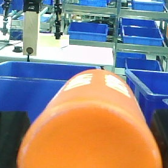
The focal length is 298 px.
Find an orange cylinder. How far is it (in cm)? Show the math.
Pixel: (92, 142)
Opposite edges: (24, 136), (153, 136)
Span in the image = 153 - 24 = 129 px
Physical span ≈ 4.2 cm
Depth = focal length * physical span / span in the image = 298 * 4.2 / 129 = 9.7 cm
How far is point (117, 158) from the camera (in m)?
0.093
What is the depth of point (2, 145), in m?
0.099
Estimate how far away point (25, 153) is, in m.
0.095
